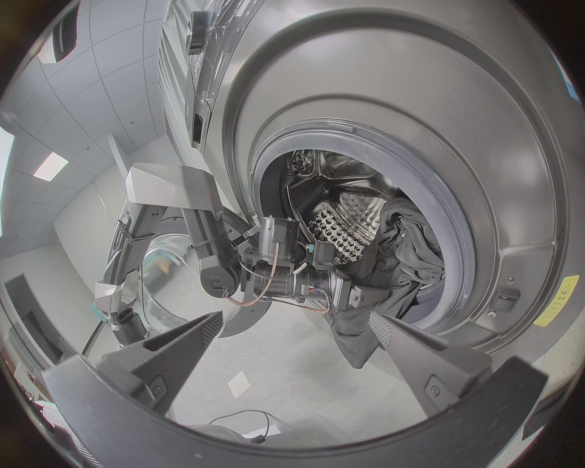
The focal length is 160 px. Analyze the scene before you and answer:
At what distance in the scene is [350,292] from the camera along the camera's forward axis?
0.205 m

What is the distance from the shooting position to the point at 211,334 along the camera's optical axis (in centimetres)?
8.0

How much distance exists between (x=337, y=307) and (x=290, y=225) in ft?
0.441

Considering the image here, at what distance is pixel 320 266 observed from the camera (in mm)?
228

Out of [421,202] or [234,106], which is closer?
[421,202]

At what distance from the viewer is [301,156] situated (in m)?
0.455

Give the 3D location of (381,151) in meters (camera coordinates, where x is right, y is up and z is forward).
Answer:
(0.053, 0.049, 0.081)

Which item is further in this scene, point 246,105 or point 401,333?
point 246,105

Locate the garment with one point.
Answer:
(402, 256)

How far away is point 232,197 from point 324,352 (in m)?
0.589

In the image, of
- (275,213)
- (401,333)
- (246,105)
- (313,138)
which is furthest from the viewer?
(275,213)

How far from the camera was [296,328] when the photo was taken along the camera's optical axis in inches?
24.71

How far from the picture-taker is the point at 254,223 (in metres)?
0.363

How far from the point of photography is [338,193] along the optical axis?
1.705ft

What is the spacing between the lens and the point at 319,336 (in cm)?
55.2

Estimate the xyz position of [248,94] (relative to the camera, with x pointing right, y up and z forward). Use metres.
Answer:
(-0.045, 0.144, 0.128)

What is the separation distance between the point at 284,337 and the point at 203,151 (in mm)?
724

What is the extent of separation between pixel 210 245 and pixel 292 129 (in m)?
0.173
